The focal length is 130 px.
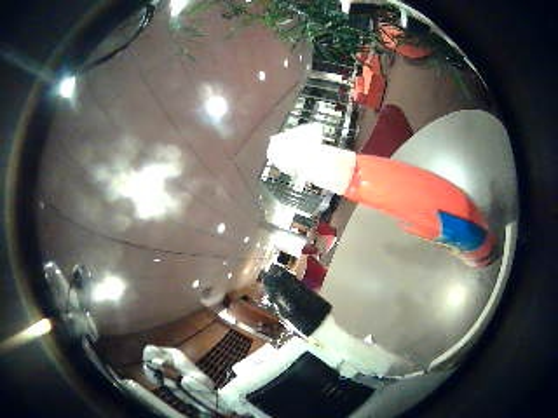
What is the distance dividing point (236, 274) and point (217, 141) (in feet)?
16.827

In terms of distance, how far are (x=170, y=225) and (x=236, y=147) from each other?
7.529 ft

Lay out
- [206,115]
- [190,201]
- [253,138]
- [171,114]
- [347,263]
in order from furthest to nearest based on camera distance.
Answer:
1. [253,138]
2. [190,201]
3. [206,115]
4. [171,114]
5. [347,263]

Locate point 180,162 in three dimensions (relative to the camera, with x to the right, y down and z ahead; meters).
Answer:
(-1.640, -0.731, 1.870)

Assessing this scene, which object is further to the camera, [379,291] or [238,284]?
[238,284]

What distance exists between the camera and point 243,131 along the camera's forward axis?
3041mm

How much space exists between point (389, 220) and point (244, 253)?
5.736 metres

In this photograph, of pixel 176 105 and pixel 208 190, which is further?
pixel 208 190

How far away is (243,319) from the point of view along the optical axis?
4065 millimetres

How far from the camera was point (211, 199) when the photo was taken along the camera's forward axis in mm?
2883

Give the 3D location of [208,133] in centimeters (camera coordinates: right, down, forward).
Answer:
(-132.4, -139.4, 216.5)

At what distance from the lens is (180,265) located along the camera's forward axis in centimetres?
239.5

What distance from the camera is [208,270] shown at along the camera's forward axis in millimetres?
3430

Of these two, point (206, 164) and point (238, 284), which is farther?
point (238, 284)

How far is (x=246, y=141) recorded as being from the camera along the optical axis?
131.27 inches

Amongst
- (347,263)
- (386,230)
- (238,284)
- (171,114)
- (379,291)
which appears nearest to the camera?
(379,291)

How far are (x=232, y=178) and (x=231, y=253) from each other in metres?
2.657

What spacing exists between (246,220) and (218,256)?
1.613 meters

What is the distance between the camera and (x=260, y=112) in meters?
3.346

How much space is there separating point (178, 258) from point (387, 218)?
132.36 inches

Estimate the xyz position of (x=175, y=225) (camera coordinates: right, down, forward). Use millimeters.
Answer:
(-1930, 367, 2108)

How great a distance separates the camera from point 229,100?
223.8cm

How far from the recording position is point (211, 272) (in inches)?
141.57
